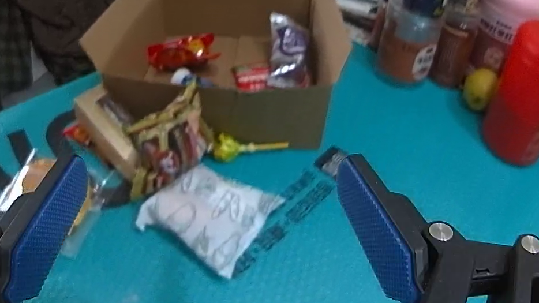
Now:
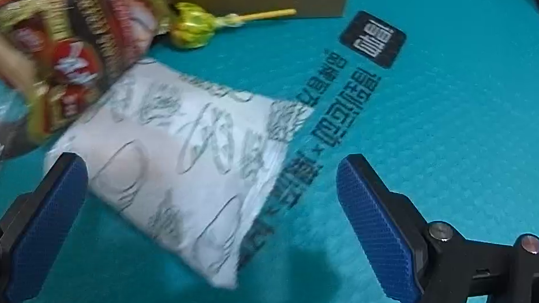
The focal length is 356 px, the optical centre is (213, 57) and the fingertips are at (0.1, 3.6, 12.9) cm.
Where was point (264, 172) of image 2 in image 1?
[253, 227]
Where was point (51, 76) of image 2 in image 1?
[149, 166]
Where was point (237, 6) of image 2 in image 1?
[254, 138]
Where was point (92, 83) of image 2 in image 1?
[173, 173]
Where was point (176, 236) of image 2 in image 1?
[205, 248]
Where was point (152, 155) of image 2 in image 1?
[198, 210]
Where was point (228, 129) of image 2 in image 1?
[237, 202]
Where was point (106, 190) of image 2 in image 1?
[172, 223]
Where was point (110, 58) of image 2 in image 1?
[184, 162]
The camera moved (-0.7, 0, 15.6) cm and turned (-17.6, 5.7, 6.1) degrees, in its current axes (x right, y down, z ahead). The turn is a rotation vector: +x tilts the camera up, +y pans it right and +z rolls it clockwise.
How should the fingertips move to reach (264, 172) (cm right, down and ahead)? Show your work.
Same point in image 1: (253, 227)
Lens distortion: too large to triangulate
Estimated depth ≈ 14.0 cm
Right of the camera ≈ 2.1 cm
Down from the camera ≈ 4.7 cm
From the fingertips = (right, down, depth) - fingertips = (2.1, 4.7, 14.0) - (0.1, 3.6, 12.9) = (2.0, 1.1, 1.1) cm
Between the fingers? maybe
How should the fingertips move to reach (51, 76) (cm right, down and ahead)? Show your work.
Same point in image 1: (149, 166)
Lens distortion: too large to triangulate
Estimated depth ≈ 13.2 cm
Right of the camera ≈ -6.5 cm
Down from the camera ≈ 0.8 cm
From the fingertips = (right, down, depth) - fingertips = (-6.5, 0.8, 13.2) - (0.1, 3.6, 12.9) = (-6.6, -2.8, 0.3) cm
Between the fingers? no
